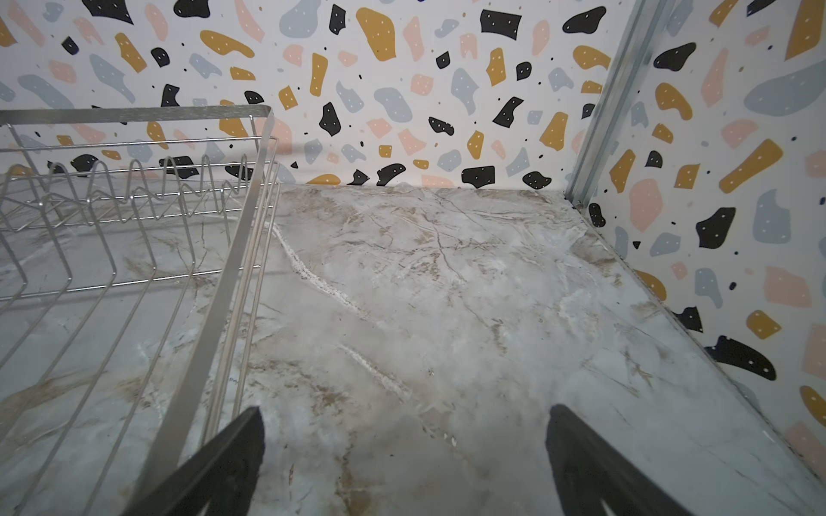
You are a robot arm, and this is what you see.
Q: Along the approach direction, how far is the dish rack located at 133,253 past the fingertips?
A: 8.7 inches
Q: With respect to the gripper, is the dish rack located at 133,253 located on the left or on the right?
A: left
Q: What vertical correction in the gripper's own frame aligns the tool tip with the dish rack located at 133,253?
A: 2.0 inches down
